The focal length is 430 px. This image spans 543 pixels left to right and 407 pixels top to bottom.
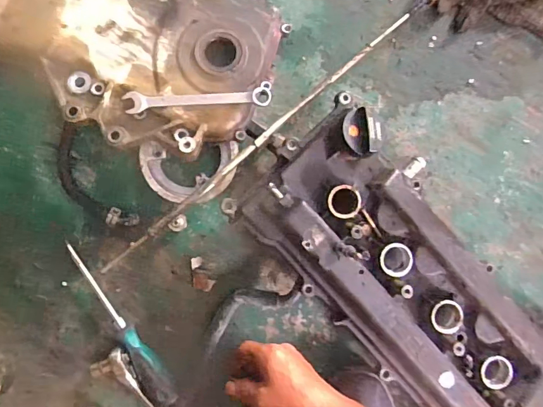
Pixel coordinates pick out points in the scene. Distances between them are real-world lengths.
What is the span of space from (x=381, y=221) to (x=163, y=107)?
27.7 centimetres

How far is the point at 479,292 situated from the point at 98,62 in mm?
505

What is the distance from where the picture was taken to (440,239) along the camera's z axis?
1.634ft

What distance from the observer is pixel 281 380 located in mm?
425

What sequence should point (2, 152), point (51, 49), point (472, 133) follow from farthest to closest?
1. point (472, 133)
2. point (2, 152)
3. point (51, 49)

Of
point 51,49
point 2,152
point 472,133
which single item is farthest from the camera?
point 472,133

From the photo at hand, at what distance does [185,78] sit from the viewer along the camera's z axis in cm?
47.1

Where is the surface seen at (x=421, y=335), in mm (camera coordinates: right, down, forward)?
(157, 138, 485)

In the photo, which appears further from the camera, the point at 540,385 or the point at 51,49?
the point at 540,385

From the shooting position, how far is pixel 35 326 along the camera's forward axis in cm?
52.1

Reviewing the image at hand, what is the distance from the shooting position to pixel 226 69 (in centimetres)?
47.5

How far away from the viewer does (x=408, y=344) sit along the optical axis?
18.78 inches

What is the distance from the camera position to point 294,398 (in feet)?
1.361

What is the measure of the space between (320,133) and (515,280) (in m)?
0.335

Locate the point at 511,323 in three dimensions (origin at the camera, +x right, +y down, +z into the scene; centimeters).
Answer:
(26.5, 13.1, 51.8)

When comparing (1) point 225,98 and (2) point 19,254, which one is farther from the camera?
(2) point 19,254

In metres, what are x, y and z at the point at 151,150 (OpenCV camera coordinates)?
(-0.150, -0.067, 0.514)

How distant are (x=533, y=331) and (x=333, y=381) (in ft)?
0.777

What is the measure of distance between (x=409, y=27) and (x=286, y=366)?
0.445 metres

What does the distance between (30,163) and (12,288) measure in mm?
160

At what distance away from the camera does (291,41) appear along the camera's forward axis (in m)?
0.546

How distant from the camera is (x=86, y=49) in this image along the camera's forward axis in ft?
1.529
